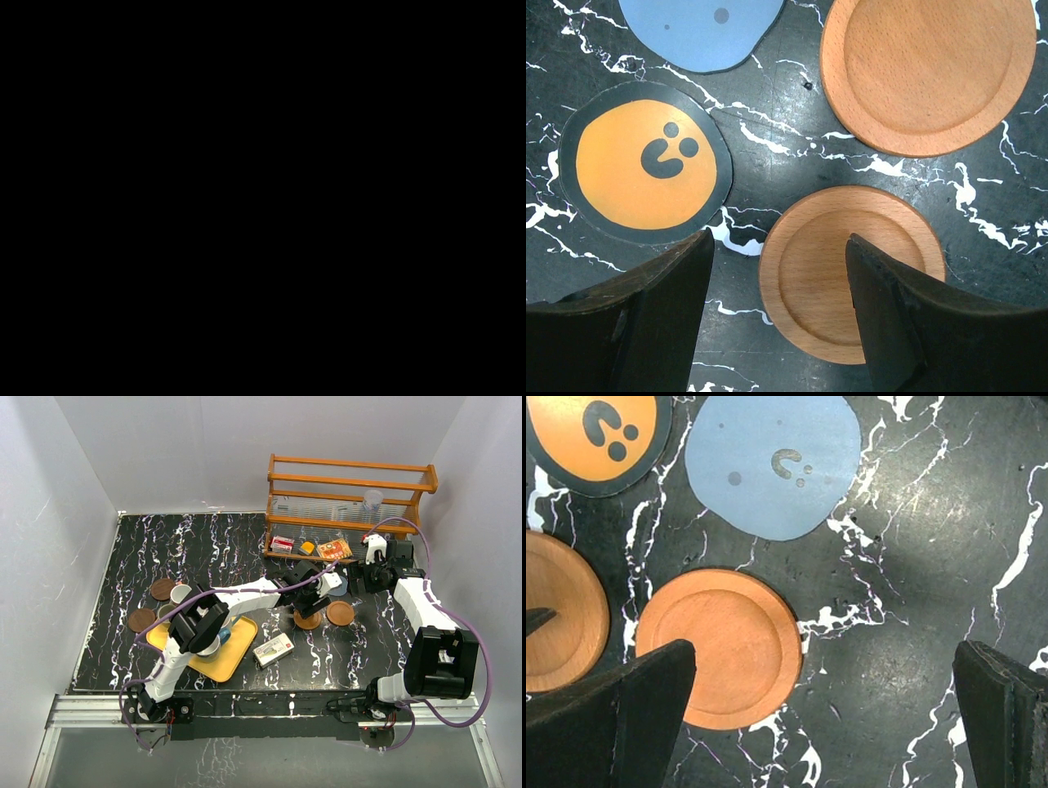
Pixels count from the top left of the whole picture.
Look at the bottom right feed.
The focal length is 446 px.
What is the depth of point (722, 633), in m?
0.237
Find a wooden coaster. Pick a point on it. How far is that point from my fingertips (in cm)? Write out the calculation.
Where the fingertips would meet: at (823, 647), depth ≈ 14.9 cm
Wooden coaster: at (717, 648), depth ≈ 23.9 cm
Ahead = object depth - fingertip depth = 23.9 - 14.9 = 9.0 cm
Right of the fingertips ≈ -6.2 cm
Down from the fingertips ≈ 1.0 cm
Distance = √(ahead² + right² + down²) = √(9.0² + (-6.2)² + 1.0²) = 11.0 cm
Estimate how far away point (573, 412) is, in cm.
22.4
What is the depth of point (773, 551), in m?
0.236
